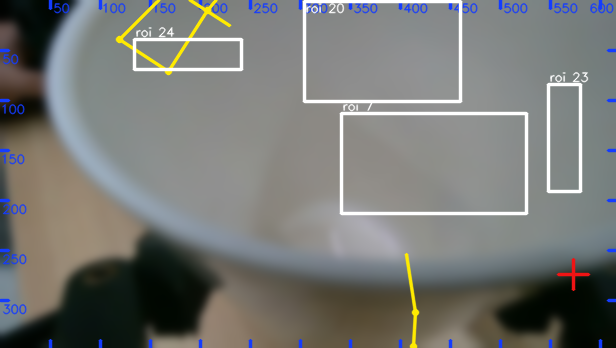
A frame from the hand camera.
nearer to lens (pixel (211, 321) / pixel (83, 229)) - Pixel (211, 321).
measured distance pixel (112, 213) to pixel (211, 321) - 0.117 metres.
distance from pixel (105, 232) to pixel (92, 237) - 0.009 metres.
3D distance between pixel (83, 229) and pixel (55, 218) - 0.027 metres.
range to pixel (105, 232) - 0.227 metres.
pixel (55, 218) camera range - 0.234 metres.
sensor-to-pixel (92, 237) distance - 0.225 metres.
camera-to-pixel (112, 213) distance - 0.237 metres.
